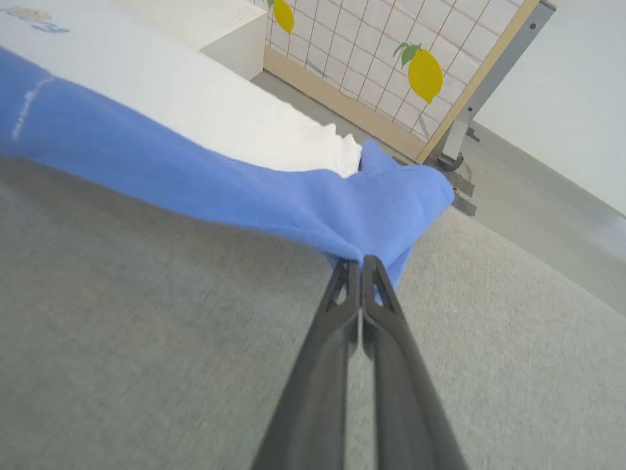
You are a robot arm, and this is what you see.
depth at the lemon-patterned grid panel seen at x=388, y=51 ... 646 millimeters
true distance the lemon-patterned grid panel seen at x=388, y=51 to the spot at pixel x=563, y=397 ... 661 millimeters
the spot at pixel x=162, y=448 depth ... 143 millimeters
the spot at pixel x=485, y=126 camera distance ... 822 millimeters
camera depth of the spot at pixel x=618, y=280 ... 769 millimeters
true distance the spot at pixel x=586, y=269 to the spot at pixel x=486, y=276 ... 792 millimeters
